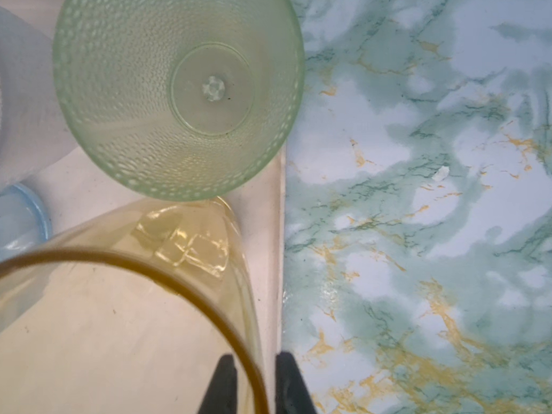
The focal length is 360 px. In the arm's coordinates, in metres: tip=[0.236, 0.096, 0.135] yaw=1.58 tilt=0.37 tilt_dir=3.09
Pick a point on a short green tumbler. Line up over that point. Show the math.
Short green tumbler: at (220, 82)
Where the gripper would land: (245, 235)
Error right in the image ≈ -0.008 m
Error up in the image ≈ 0.073 m
Image right, in the arm's axes = (cos(yaw), sin(yaw)) = (cos(1.58), sin(1.58)) = (-0.009, 1.000)
Image up, in the arm's axes = (-sin(yaw), cos(yaw)) = (-1.000, -0.009)
Move = error right × image right + error up × image up = -0.008 × (-0.009, 1.000) + 0.073 × (-1.000, -0.009) = (-0.073, -0.009) m
Goal = tip + move = (0.236, 0.096) + (-0.073, -0.009) = (0.163, 0.087) m
Distance to move = √((-0.073)² + (-0.009)²) = 0.074 m
Lined up already (within 0.02 m)? 0.074 ≥ 0.02, so no
